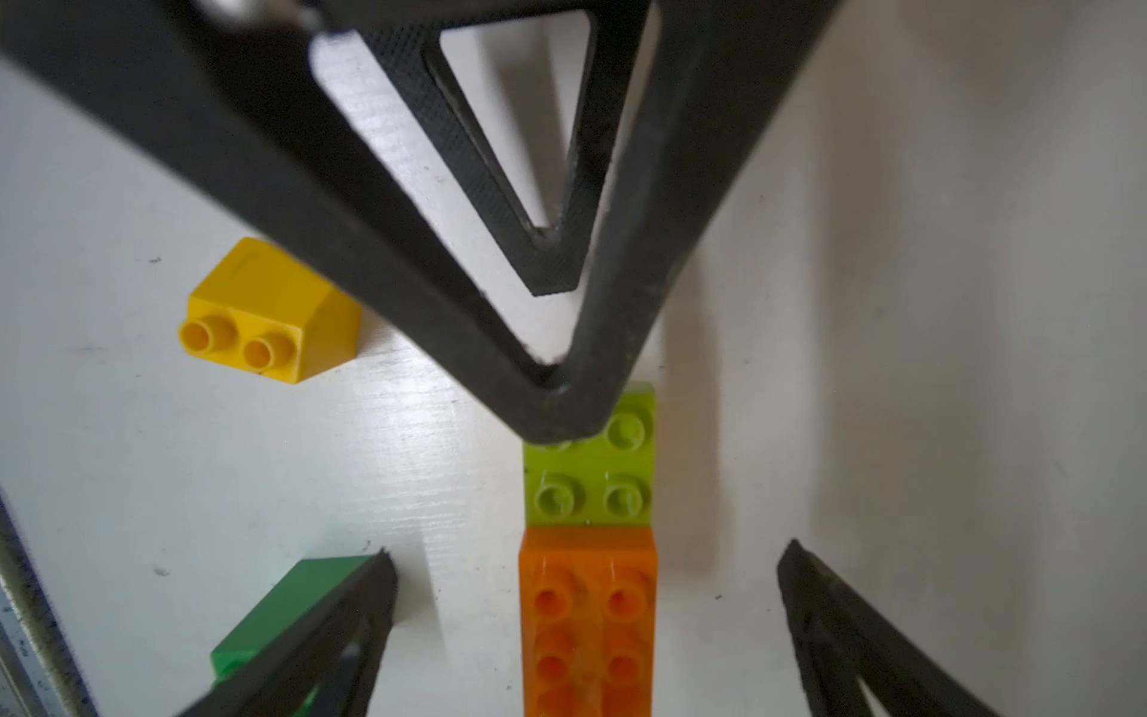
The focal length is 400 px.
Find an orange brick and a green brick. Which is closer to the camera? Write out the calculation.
Orange brick: at (587, 571), depth ~ 9.0 cm
Green brick: at (312, 578), depth ~ 14.7 cm
Comparison: 9.0 < 14.7
Answer: orange brick
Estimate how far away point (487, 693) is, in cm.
17.1
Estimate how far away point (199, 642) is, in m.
0.163
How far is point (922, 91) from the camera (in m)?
0.124
